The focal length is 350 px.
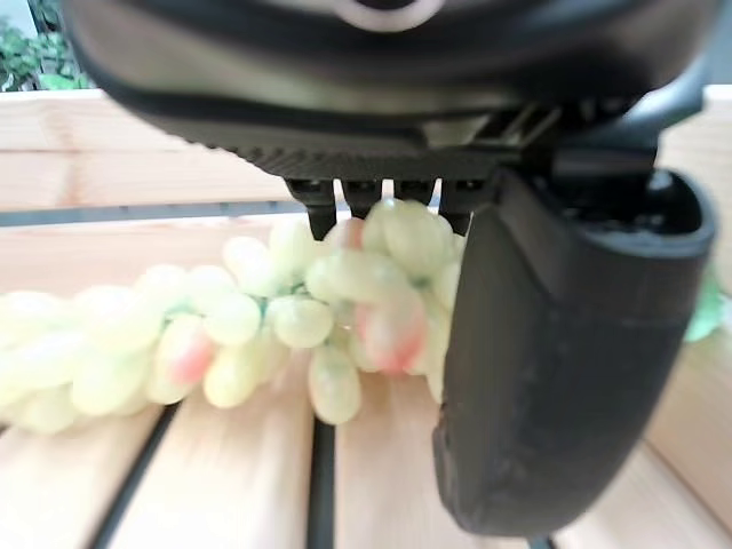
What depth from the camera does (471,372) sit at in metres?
0.070

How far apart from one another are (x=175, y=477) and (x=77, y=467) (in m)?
0.037

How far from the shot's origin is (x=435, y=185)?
107mm

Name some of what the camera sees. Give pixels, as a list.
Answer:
- grapes [287,315]

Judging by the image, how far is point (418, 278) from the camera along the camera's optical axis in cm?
12.1

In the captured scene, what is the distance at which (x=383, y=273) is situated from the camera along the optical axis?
4.54 inches

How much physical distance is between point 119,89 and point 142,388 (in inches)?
4.92

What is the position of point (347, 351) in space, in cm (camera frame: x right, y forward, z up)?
(-1.5, 13.7, -2.6)

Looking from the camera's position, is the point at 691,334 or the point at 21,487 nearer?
the point at 21,487

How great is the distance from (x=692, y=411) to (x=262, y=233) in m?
0.216

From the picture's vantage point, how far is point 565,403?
5.4 cm

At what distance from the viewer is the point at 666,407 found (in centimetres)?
13.8

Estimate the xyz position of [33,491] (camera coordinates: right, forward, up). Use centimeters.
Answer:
(-11.9, 11.5, -6.9)

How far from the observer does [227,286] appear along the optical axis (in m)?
0.145

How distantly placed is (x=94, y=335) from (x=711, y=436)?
23.4 centimetres

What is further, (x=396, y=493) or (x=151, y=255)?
(x=151, y=255)

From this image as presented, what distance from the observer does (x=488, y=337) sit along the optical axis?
63mm
